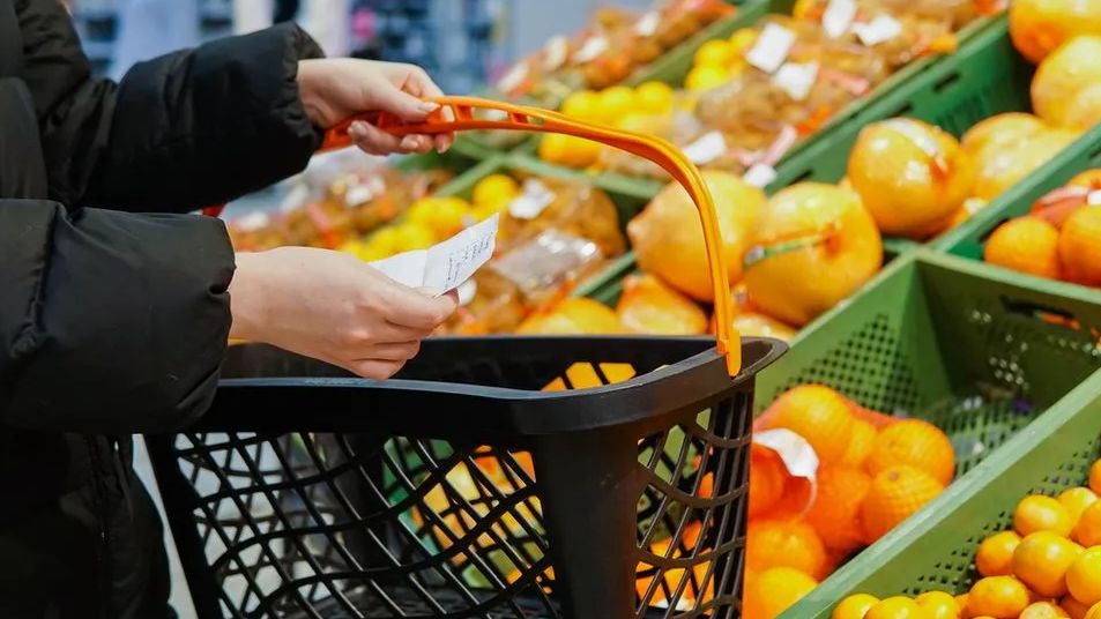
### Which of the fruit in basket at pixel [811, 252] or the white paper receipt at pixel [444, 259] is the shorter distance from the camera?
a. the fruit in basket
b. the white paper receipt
b

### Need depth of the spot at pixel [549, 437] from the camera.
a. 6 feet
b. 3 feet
b

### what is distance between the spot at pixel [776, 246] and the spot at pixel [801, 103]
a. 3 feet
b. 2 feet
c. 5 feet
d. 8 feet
b

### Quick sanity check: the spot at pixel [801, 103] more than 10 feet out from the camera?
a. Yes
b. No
b

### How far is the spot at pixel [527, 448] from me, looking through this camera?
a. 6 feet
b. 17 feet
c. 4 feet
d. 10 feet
c

